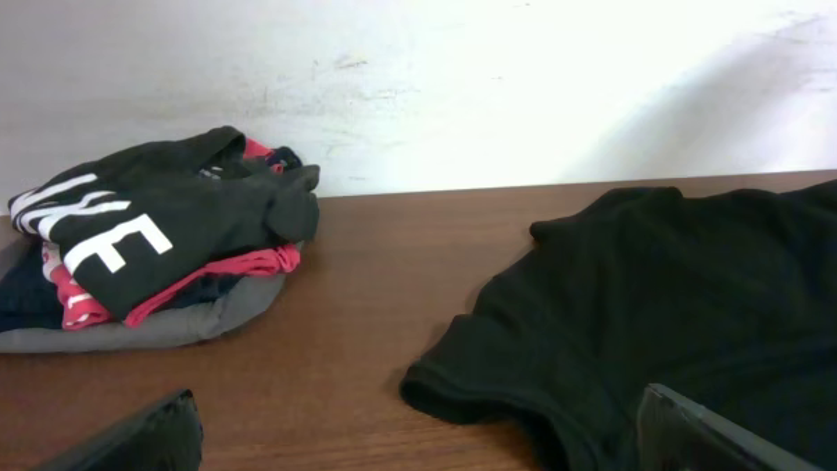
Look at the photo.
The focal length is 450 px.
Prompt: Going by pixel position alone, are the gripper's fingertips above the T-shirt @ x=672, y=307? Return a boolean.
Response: False

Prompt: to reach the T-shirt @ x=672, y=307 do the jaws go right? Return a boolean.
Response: True

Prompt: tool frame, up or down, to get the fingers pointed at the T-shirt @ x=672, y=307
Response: down

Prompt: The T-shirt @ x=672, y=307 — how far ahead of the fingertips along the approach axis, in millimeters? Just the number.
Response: 248

